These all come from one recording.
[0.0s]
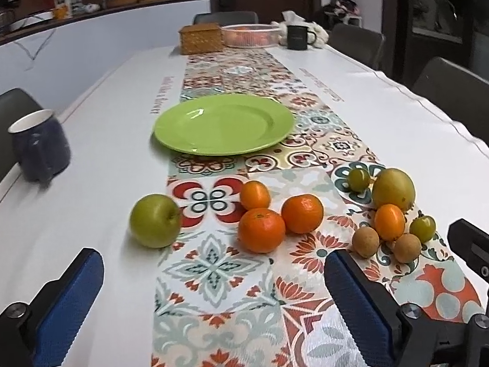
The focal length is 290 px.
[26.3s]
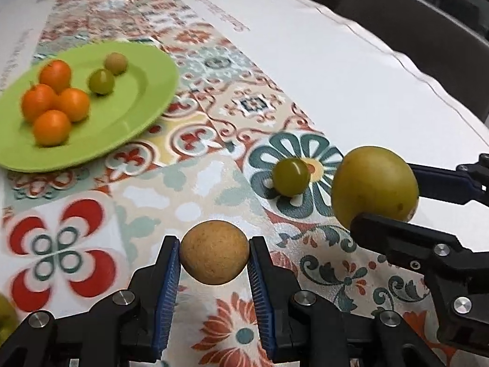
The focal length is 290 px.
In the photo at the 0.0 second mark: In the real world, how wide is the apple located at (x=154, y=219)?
roughly 1.9 in
